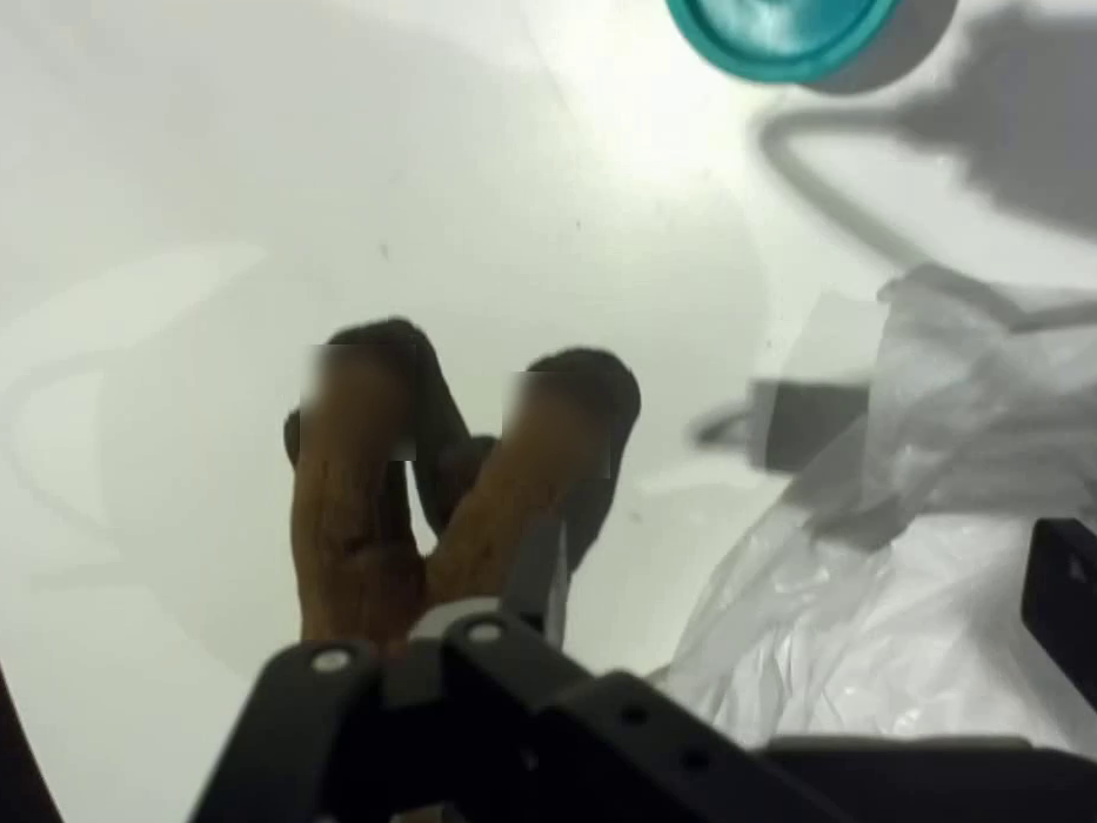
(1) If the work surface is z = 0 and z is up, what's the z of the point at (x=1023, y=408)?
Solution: around 47 millimetres
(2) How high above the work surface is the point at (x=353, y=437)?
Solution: around 45 millimetres
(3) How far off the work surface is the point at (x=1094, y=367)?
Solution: around 46 millimetres
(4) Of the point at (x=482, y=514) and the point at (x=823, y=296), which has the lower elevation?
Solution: the point at (x=823, y=296)
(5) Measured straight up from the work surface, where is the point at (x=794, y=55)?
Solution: around 56 millimetres
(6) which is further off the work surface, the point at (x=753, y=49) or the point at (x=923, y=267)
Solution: the point at (x=753, y=49)
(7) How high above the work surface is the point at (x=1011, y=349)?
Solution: around 46 millimetres
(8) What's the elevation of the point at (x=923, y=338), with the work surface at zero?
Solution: around 47 millimetres
